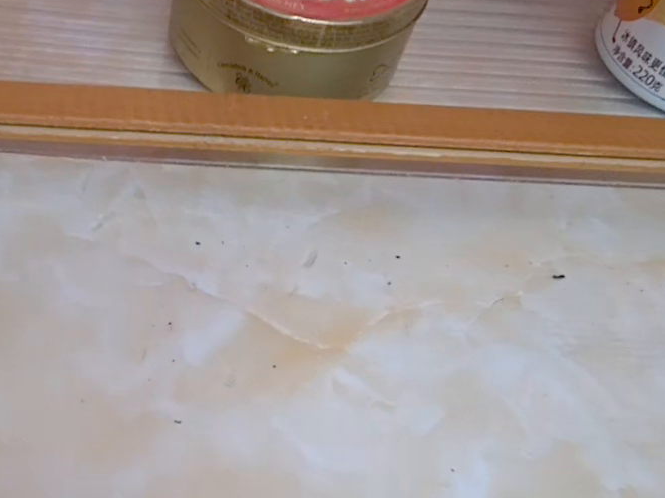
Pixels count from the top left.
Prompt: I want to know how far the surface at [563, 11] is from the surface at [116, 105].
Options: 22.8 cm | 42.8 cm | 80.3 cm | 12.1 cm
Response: 22.8 cm

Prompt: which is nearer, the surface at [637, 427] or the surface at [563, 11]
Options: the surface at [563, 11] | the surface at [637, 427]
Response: the surface at [637, 427]

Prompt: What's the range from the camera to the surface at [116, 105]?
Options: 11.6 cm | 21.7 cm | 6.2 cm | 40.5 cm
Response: 21.7 cm

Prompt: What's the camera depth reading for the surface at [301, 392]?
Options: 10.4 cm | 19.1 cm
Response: 19.1 cm

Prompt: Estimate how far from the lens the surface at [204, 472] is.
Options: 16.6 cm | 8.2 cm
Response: 16.6 cm

